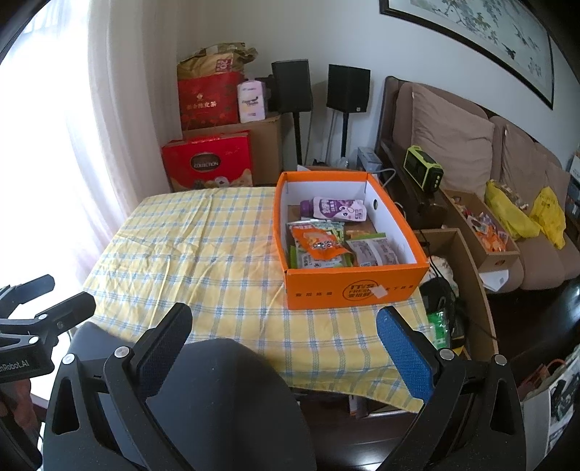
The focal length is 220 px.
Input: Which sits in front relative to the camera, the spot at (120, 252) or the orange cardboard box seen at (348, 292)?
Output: The orange cardboard box seen at (348, 292) is nearer the lens.
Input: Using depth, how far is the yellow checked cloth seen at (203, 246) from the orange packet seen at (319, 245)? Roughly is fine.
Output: 20 centimetres or so.
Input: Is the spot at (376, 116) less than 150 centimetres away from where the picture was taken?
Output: yes
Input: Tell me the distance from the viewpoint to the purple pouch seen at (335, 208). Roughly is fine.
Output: Roughly 39 centimetres.
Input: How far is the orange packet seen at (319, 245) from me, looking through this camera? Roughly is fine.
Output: Its depth is about 28 centimetres.
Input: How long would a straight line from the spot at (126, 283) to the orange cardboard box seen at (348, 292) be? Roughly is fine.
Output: Roughly 34 centimetres.
